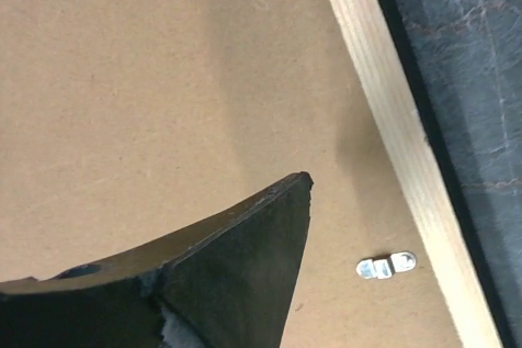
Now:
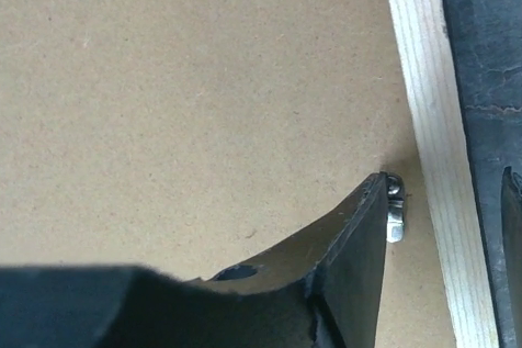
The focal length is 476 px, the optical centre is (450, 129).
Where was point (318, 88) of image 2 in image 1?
[333, 189]
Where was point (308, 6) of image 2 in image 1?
[314, 125]
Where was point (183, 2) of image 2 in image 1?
[216, 134]
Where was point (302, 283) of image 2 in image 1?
on the gripper
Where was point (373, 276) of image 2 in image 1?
on the gripper
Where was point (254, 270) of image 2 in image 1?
on the gripper
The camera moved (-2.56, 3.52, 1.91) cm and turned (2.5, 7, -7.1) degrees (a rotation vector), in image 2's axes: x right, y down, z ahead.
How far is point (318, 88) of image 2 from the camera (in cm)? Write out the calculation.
In image 1: (333, 189)
Lens distortion: small
With the camera's turn undone = (333, 189) rotated by (-2.5, -7, 7.1) degrees = (260, 194)
Parallax in y = 194 - 88 = 106 px
Pixels from centre = 194 - 129 = 65 px
Depth = (focal length * move down - pixels from centre * move ahead) / parallax = (476 * 3.52 - 65 * 1.91) / 106 = (1675.52 - 124.15) / 106 = 1551.37 / 106 = 14.6 cm
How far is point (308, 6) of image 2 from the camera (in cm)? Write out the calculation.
In image 1: (314, 125)
Lens distortion: small
With the camera's turn undone = (314, 125) rotated by (-2.5, -7, 7.1) degrees = (249, 125)
Parallax in y = 125 - 6 = 119 px
Pixels from centre = 125 - 129 = -4 px
Depth = (focal length * move down - pixels from centre * move ahead) / parallax = (476 * 3.52 - (-4) * 1.91) / 119 = (1675.52 - (-7.64)) / 119 = 1683.16 / 119 = 14.1 cm
